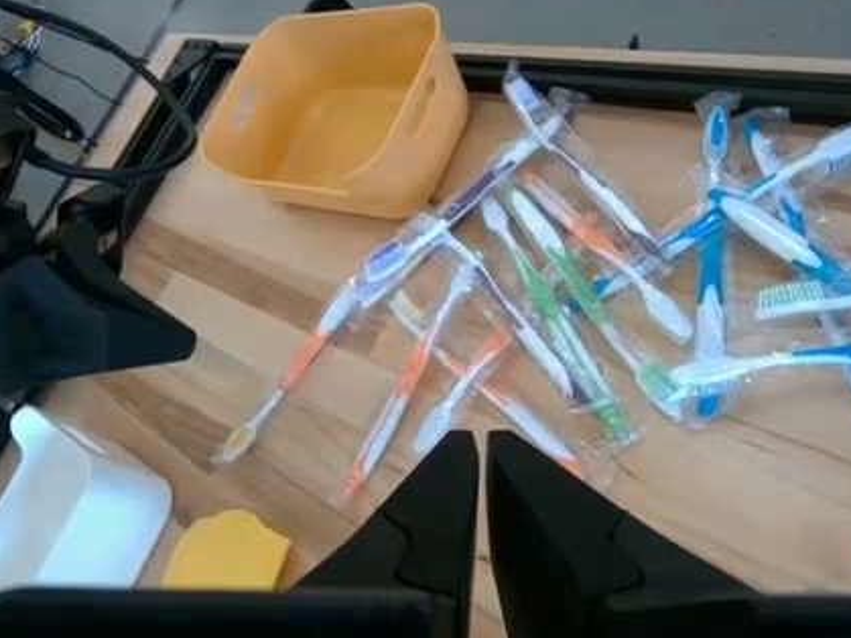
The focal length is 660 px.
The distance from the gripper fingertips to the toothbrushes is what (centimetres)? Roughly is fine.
approximately 27cm
